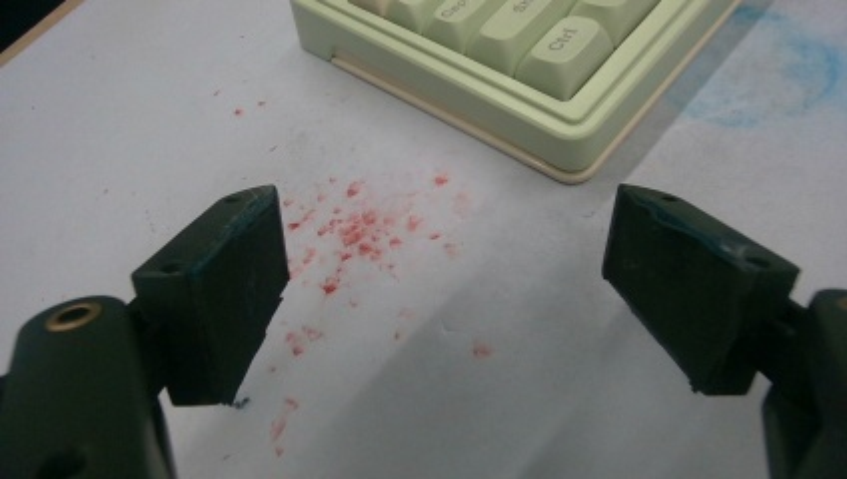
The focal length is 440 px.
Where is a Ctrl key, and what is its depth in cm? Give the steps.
Location: (566, 56)
Endpoints: (537, 88), (596, 23)
Size in pixels = √((596 − 537)² + (88 − 23)²) = 88 px
Real size ≈ 2.3 cm
Distance from the camera = focal length × real size / size in pixels = 440 × 2.3 / 88 = 11.5 cm
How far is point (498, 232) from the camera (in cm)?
13.0
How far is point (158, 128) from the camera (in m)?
0.208
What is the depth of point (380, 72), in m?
0.165
